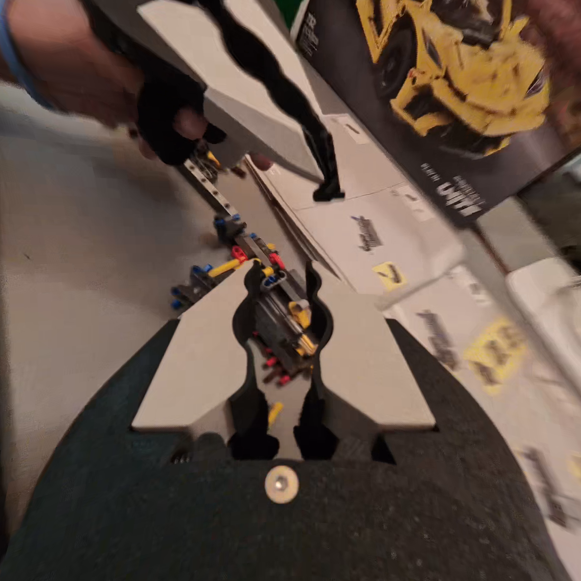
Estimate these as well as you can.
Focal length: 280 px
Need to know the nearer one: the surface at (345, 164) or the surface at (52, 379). The surface at (52, 379), I think.
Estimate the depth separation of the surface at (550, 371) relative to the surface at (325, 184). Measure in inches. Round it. About 7 inches.
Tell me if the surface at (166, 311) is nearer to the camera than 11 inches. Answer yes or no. yes
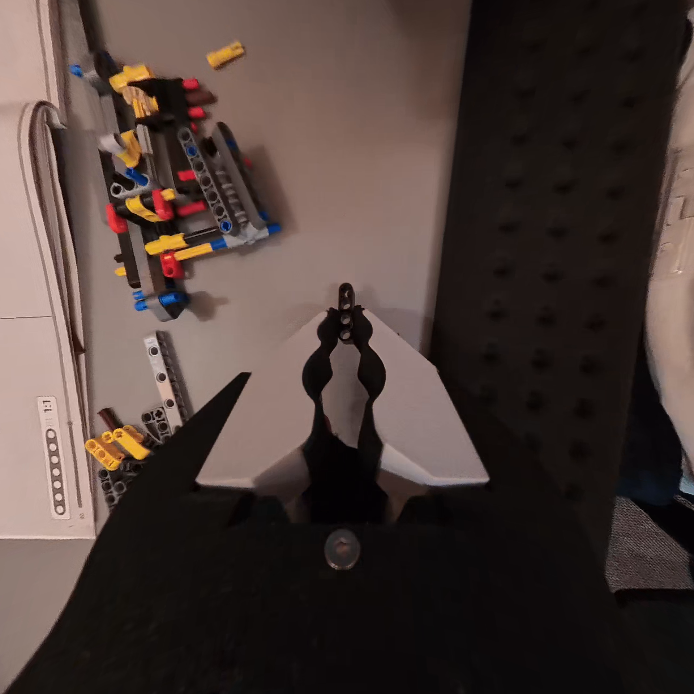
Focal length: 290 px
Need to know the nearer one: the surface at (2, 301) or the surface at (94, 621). The surface at (94, 621), I think.
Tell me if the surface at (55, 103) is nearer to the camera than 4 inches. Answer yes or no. no
